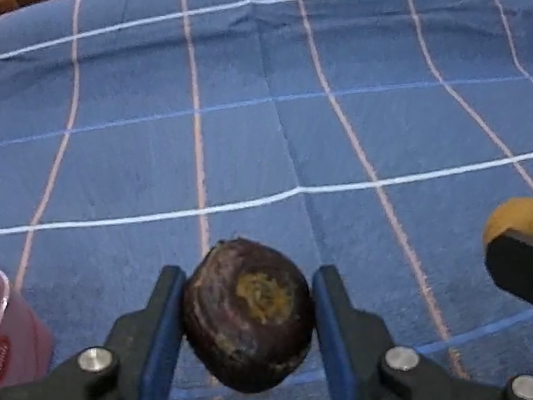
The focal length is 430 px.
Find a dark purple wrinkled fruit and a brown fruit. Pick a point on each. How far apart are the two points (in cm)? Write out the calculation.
Dark purple wrinkled fruit: pixel (247, 299), depth ≈ 10.3 cm
Brown fruit: pixel (523, 214), depth ≈ 11.0 cm
Gap in the image plane ≈ 8.6 cm
Depth gap = 11.0 − 10.3 = 0.7 cm
Distance = √(gap in the image plane² + depth gap²) = √(8.6² + 0.7²) = 8.6 cm
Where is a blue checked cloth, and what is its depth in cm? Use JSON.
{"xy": [348, 116], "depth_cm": 25.9}
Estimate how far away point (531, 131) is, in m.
0.234
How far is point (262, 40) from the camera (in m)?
0.303
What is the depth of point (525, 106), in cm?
25.6
